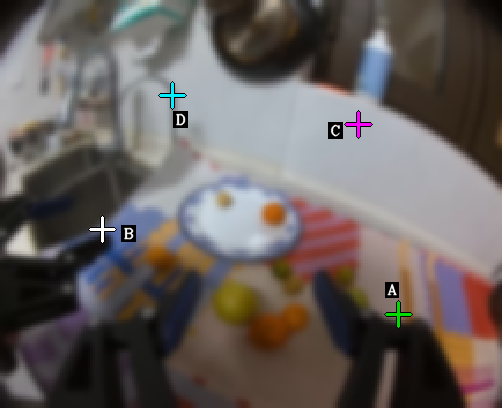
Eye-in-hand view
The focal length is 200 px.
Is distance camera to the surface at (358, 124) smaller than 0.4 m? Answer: yes
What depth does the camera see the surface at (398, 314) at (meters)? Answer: about 0.218 m
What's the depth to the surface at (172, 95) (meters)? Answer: about 0.348 m
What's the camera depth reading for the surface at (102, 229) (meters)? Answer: about 0.325 m
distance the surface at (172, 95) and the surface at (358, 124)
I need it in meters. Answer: about 0.366 m
